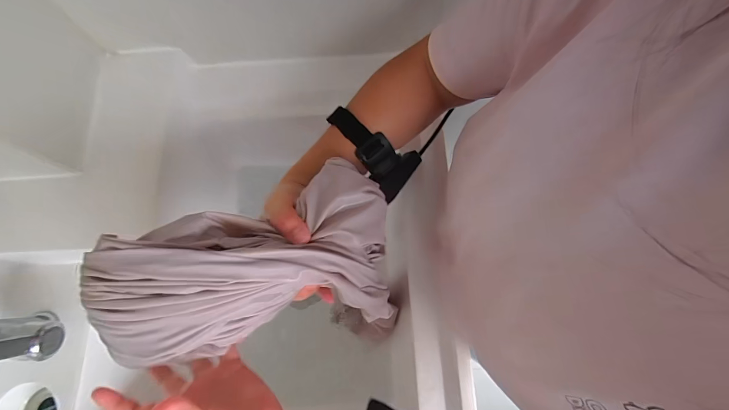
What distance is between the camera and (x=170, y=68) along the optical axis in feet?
1.544

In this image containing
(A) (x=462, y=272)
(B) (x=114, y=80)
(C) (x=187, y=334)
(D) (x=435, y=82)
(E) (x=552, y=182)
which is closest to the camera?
(E) (x=552, y=182)

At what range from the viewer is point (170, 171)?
0.536m

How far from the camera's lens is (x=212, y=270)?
0.749 ft

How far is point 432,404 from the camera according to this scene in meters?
0.349

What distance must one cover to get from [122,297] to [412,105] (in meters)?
0.292

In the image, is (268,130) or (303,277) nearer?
(303,277)

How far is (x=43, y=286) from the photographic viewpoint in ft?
1.364

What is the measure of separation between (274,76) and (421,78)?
24.6 cm

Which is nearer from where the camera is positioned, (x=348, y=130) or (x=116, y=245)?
(x=116, y=245)

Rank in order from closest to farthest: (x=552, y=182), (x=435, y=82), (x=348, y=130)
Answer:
(x=552, y=182), (x=435, y=82), (x=348, y=130)

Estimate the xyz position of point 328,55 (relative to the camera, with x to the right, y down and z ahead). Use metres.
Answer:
(-0.052, -0.215, 0.476)

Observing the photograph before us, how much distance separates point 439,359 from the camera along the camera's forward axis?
36.5 centimetres

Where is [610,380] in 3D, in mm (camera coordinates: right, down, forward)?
(127, 91, 171)

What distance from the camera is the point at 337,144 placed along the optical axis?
34.6cm

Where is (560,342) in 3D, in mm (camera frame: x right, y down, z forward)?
(116, 81, 196)

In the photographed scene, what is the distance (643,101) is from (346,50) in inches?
15.07

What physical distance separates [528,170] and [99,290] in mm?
294

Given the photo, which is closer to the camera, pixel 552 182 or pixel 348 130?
pixel 552 182

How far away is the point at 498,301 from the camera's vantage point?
236 mm

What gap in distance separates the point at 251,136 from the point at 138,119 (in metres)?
0.164

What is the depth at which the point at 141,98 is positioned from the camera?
482 millimetres

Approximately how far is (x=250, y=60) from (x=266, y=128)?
97 millimetres
